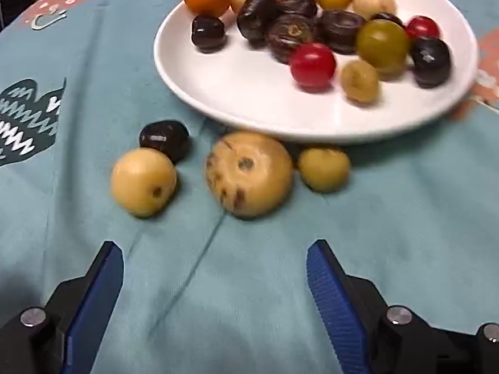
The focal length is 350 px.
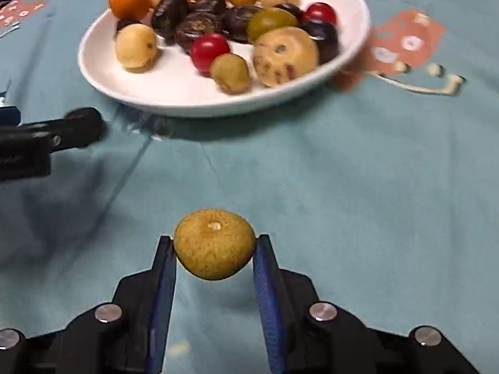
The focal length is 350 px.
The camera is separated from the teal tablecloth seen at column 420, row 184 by 6.9 inches.
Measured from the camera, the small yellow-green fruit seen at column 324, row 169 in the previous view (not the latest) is 7.0 inches away.
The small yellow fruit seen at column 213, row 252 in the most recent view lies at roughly 4.2 inches from the camera.
